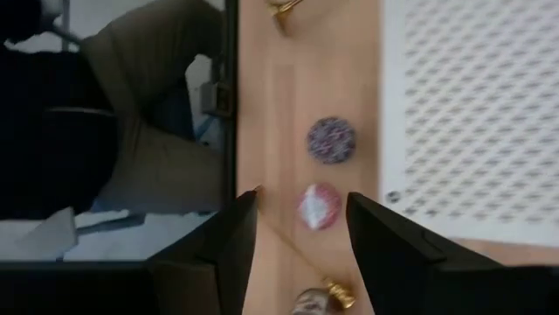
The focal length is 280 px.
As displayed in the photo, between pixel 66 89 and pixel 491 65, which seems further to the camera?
pixel 66 89

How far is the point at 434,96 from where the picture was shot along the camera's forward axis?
0.713 ft

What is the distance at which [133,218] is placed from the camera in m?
0.919

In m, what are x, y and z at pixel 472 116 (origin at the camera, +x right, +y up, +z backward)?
(0.144, 0.029, -0.209)

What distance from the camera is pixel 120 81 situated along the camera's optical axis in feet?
2.466

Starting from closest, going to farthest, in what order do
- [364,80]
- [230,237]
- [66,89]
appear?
[230,237] → [364,80] → [66,89]

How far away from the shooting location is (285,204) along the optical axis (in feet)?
1.371

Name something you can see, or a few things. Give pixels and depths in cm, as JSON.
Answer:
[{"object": "pink tin", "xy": [318, 204], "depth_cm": 36.1}]

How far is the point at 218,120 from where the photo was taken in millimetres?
452

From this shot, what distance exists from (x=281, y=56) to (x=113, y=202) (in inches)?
24.50

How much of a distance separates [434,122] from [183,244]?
21.3 centimetres

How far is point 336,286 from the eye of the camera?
37.3 centimetres

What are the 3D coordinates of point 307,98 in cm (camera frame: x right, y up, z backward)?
(4.3, 8.4, -41.2)

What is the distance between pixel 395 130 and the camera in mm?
226

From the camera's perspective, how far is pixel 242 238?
7.9cm

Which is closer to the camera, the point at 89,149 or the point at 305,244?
the point at 305,244

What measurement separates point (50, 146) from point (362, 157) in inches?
25.78

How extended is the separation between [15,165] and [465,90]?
0.767 m
